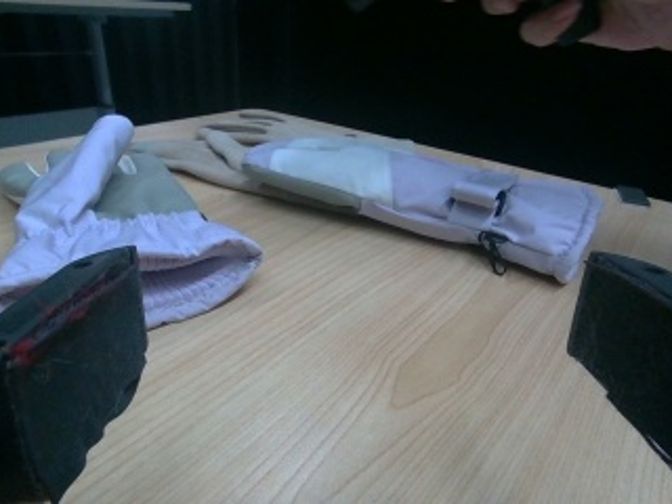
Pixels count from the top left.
[request] Given 30 cm, is pixel column 215, row 334 nearer the camera than that? Answer yes or no.
[reply] Yes
[request] What's the distance to pixel column 620, row 458 from the camera position? Measure in centimetres. No need to be exact.
[reply] 17 cm
[request] Work out how far pixel column 486, row 259 is from the camera's viewpoint. Measure in centimetres. No need to be exact.
[reply] 30 cm
